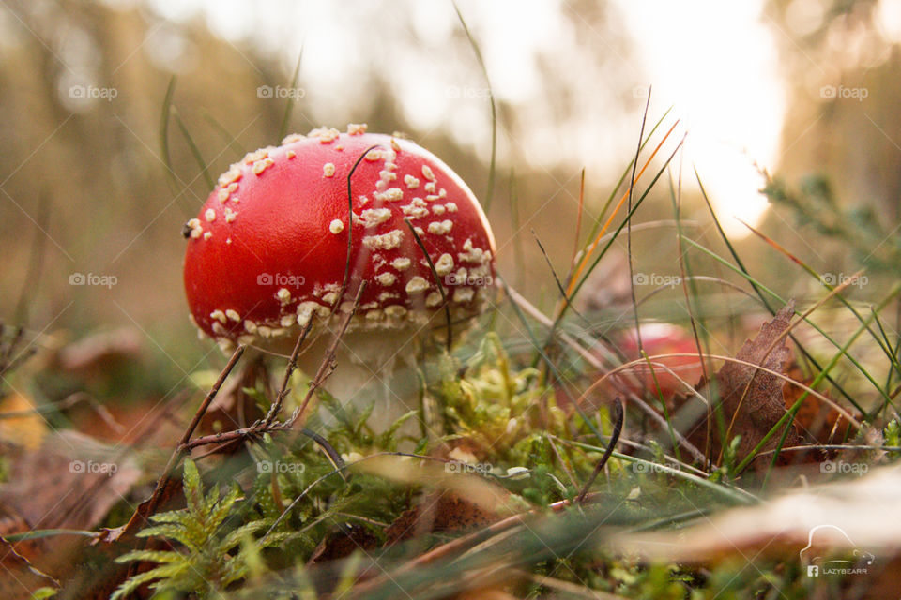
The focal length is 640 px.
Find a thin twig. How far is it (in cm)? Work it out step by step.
Pixel: (191, 428)
Opposite edges: (146, 511), (242, 344)
Span in the image = √((242 - 146)² + (511 - 344)²) = 193 px
Real span ≈ 3.7 cm
Distance from the camera = focal length × real span / span in the image = 640 × 3.7 / 193 = 12.3 cm
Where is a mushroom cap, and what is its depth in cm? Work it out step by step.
Pixel: (308, 240)
Opposite edges: (187, 254), (485, 223)
Span in the image = √((485 - 187)² + (254 - 223)²) = 300 px
Real span ≈ 7.4 cm
Distance from the camera = focal length × real span / span in the image = 640 × 7.4 / 300 = 15.8 cm
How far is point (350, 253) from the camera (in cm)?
15.1
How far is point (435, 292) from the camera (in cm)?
16.3
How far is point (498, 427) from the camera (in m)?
0.173
